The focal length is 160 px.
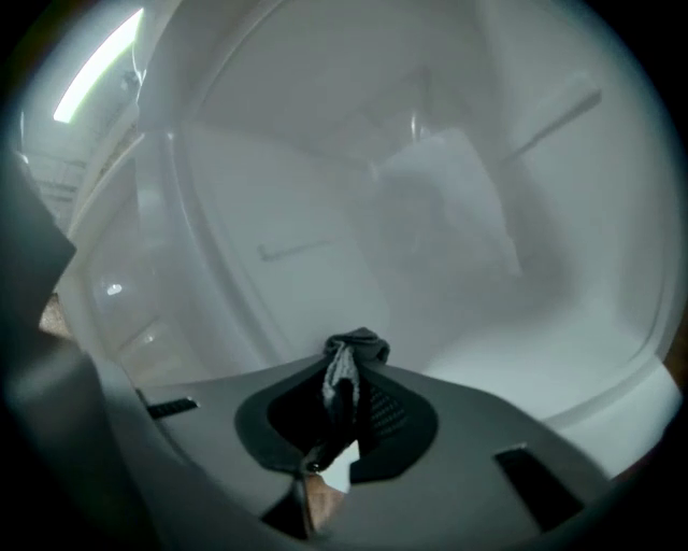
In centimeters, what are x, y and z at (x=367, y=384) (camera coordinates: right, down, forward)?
(1.2, 5.9, 7.7)

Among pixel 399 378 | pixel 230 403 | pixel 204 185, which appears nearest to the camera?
pixel 230 403

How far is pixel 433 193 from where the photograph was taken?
161mm

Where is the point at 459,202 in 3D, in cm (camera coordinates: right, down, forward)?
(12.9, -8.0, 15.1)

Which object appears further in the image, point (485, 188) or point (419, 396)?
point (485, 188)

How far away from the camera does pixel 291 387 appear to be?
6.2 cm

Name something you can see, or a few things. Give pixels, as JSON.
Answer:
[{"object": "small dark grey cloth", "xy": [352, 350]}]

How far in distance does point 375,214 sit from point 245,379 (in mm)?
198

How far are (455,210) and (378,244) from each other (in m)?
0.099

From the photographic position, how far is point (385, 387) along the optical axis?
0.066m

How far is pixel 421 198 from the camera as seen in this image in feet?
0.545

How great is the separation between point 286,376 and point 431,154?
0.243 meters

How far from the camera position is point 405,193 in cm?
17.2

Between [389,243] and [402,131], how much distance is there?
139 mm

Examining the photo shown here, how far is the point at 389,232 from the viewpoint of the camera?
190 millimetres

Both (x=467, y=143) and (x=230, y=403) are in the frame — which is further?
(x=467, y=143)

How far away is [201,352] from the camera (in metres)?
0.080

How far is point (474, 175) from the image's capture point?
13.5 centimetres
